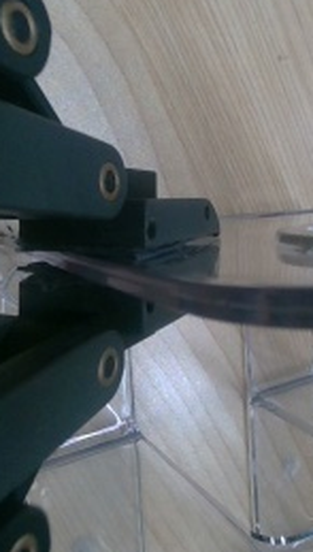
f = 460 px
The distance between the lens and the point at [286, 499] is 9 inches.
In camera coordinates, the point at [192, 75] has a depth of 7 inches.
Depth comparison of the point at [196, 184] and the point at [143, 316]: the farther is the point at [196, 184].
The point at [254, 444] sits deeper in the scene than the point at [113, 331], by 5 inches.
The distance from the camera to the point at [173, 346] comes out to 8 inches.
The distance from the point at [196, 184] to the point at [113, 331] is 5 inches.
